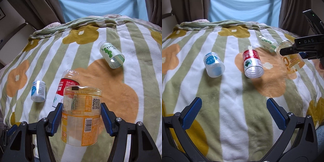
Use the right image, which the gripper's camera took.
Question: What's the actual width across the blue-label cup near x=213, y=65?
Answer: 55 mm

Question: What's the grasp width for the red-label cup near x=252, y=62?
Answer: 58 mm

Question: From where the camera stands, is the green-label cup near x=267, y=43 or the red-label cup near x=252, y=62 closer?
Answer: the red-label cup

